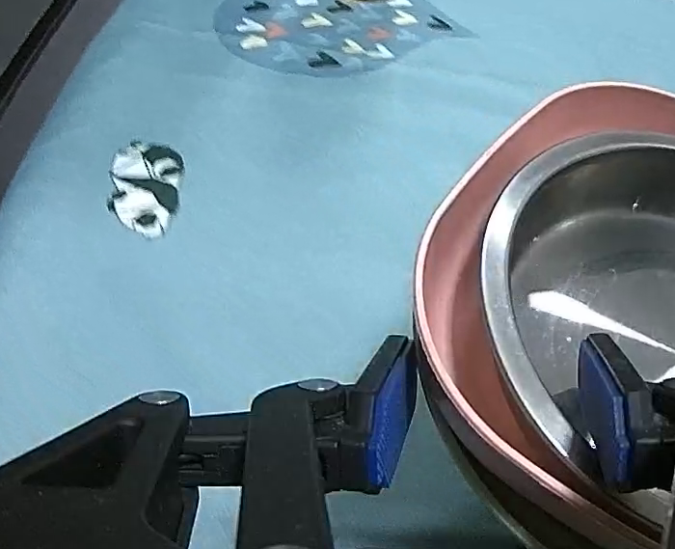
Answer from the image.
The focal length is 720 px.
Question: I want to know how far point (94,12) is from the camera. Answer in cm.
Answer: That's 60.9 cm.

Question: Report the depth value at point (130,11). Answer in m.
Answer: Around 0.364 m.

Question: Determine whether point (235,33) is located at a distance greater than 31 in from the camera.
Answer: no

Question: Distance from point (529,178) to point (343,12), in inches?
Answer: The distance is about 10.2 in.

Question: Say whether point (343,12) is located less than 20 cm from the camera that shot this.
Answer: no

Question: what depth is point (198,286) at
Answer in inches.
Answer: The depth is 10.2 in.

